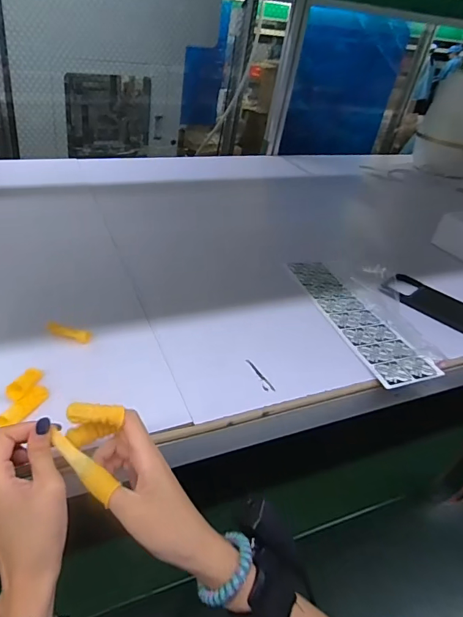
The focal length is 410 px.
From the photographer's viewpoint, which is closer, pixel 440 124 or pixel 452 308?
pixel 452 308

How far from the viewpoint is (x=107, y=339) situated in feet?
1.767

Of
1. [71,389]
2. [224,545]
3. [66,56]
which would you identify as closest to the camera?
[224,545]

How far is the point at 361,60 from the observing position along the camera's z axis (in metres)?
1.808

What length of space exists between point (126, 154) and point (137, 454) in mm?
2074

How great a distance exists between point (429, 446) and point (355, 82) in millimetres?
1645

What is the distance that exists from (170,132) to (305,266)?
1.524m

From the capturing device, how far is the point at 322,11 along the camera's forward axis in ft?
5.803

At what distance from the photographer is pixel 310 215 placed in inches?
53.08

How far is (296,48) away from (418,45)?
3.504ft

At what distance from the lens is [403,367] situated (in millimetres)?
589

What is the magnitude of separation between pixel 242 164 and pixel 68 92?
1.150m

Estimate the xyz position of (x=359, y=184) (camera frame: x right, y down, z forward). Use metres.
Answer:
(0.427, -0.429, 1.420)

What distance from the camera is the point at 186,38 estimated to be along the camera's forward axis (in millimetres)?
1716

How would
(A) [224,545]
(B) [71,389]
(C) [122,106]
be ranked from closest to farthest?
(A) [224,545] → (B) [71,389] → (C) [122,106]

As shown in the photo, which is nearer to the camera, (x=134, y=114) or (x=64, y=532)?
(x=64, y=532)

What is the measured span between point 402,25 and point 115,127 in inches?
54.72

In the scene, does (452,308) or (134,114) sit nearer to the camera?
(452,308)

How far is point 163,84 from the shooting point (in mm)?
1844

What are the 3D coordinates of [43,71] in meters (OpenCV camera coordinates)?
(-0.797, -1.009, 1.573)

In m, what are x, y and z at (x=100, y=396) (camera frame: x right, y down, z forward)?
(-0.157, 0.102, 0.481)

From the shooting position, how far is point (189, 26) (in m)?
1.706

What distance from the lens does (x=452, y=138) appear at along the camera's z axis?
56.25 inches
